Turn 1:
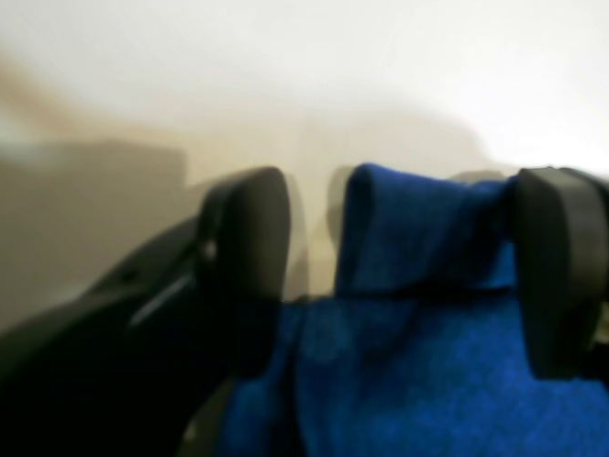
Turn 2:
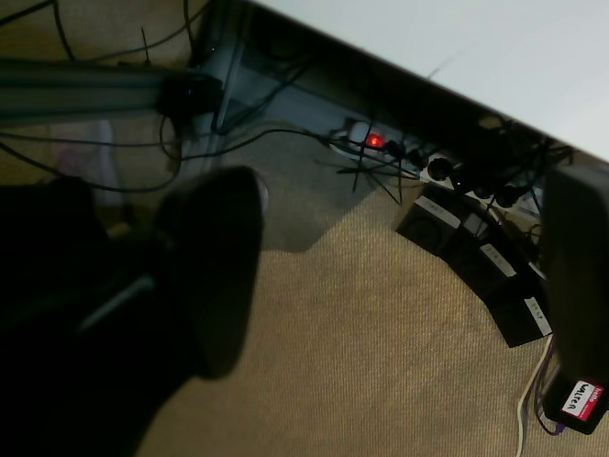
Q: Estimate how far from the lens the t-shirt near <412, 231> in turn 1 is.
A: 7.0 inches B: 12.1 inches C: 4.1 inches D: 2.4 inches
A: C: 4.1 inches
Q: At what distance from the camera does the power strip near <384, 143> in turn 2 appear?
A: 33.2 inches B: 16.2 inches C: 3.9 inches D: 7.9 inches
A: A: 33.2 inches
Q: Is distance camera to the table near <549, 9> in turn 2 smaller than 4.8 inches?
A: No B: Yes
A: A: No
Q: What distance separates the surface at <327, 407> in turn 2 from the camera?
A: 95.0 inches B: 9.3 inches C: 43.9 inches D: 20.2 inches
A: C: 43.9 inches
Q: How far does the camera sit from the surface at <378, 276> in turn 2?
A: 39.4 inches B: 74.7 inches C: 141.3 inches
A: A: 39.4 inches
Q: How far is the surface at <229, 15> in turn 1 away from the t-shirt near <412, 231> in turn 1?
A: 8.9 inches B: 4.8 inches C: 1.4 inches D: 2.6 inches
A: D: 2.6 inches
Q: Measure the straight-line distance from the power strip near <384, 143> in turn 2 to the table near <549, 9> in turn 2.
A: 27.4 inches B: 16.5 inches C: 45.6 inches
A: A: 27.4 inches
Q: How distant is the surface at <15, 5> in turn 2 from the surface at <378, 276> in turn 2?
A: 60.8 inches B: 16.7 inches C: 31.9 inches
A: C: 31.9 inches
